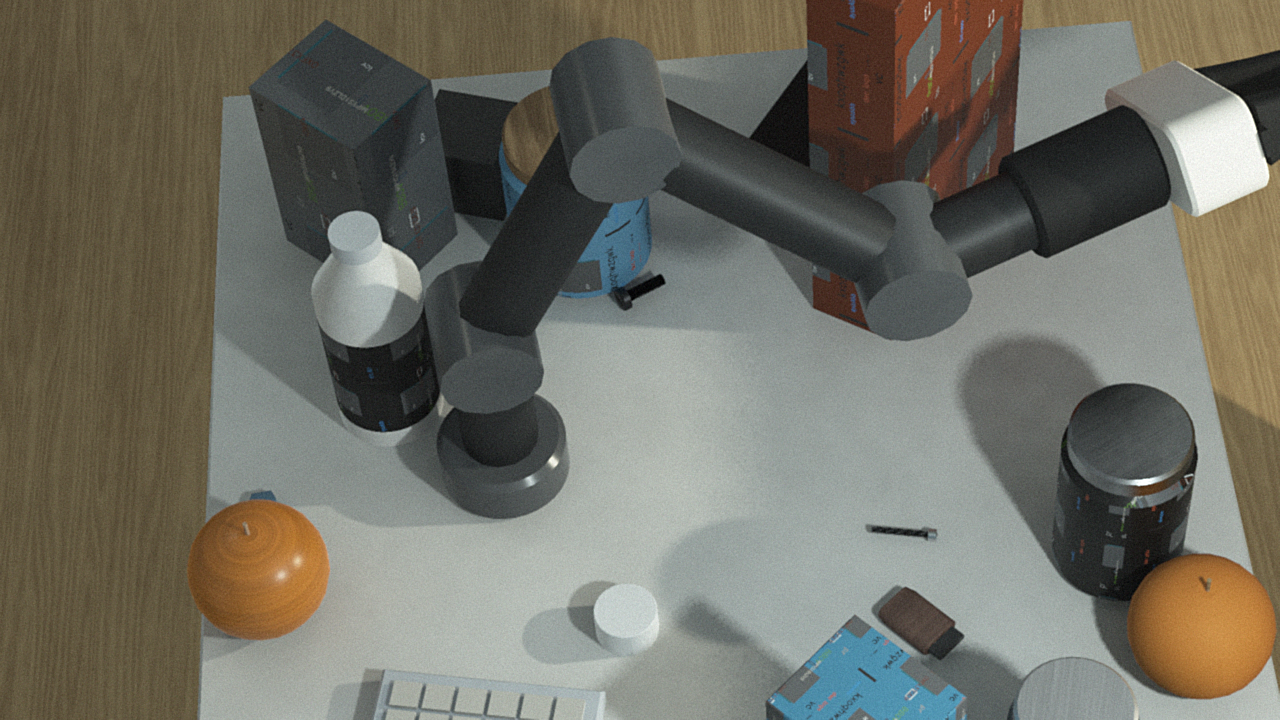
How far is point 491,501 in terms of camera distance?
1.716m

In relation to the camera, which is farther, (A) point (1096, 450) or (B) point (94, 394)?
(B) point (94, 394)

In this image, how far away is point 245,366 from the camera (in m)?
1.818

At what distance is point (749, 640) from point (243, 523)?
0.299 meters

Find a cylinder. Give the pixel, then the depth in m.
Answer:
(626, 619), 1.663 m

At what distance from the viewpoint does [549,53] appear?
289.0 cm

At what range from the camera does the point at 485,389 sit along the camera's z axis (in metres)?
1.637

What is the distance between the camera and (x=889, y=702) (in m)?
1.496

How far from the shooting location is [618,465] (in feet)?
5.755

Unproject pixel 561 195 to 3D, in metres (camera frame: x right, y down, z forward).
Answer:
(-0.042, -0.088, 1.542)

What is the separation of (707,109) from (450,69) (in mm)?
997

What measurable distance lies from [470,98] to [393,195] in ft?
0.379

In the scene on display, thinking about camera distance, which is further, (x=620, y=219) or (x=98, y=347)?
(x=98, y=347)

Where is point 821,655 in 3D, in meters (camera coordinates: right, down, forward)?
(0.095, 0.155, 1.516)

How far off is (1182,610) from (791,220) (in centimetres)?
30.7

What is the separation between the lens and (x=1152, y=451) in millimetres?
1589

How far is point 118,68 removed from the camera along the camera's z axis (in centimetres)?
291.5

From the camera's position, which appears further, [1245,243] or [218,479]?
[1245,243]

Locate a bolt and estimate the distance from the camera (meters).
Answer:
(892, 531), 1.706 meters
